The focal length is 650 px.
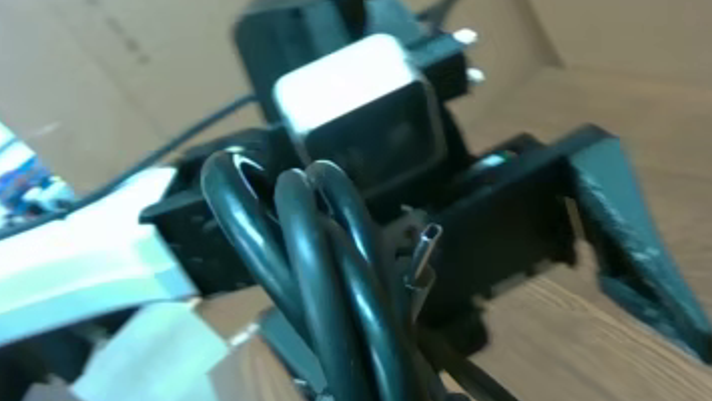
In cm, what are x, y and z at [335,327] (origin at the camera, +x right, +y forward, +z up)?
(-0.2, 8.1, -1.6)

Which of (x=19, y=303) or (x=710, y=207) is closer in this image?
(x=19, y=303)

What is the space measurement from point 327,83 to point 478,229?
8.4cm

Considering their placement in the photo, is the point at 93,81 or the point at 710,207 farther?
the point at 93,81

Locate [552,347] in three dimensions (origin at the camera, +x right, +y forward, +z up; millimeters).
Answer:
(212, 684, -158)

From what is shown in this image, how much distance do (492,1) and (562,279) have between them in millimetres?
609

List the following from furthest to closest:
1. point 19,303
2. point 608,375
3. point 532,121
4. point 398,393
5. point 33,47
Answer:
point 532,121
point 33,47
point 608,375
point 19,303
point 398,393

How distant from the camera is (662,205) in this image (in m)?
0.747

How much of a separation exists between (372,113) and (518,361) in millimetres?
575

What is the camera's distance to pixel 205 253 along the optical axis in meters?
0.326

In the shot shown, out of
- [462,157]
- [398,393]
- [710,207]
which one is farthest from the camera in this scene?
[710,207]

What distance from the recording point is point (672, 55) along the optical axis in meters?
0.905

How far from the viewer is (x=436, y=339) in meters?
0.256

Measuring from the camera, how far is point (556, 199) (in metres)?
0.240

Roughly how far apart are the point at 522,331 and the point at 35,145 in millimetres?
737

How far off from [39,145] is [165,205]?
2.503ft

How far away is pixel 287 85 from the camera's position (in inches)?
7.58

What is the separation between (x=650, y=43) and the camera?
3.049 ft

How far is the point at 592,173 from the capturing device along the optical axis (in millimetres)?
216

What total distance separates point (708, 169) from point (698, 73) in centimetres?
20.9

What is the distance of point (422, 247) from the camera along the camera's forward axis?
23.4cm

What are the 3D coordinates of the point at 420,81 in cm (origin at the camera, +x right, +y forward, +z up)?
(1.9, 18.8, 3.5)

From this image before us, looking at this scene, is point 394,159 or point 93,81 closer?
point 394,159
